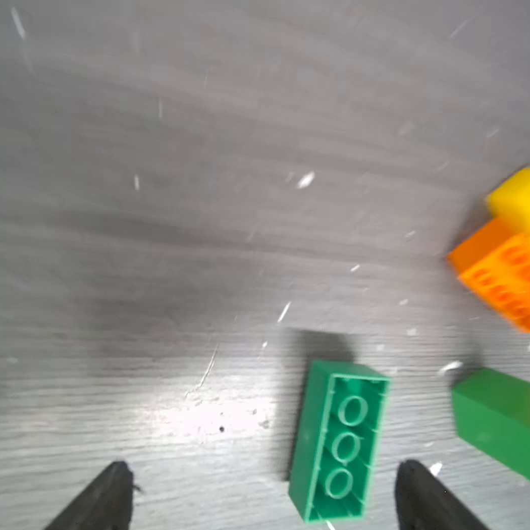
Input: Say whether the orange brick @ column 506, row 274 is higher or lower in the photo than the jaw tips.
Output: Higher.
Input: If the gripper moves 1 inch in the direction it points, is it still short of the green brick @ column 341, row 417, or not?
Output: Yes.
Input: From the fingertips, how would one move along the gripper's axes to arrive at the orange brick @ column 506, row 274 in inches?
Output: Right by 4.9 inches; up by 0.7 inches; forward by 3.7 inches.
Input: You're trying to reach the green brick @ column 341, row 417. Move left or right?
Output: Right.
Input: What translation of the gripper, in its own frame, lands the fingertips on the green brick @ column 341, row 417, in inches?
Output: Right by 1.4 inches; down by 1.0 inches; forward by 1.8 inches.
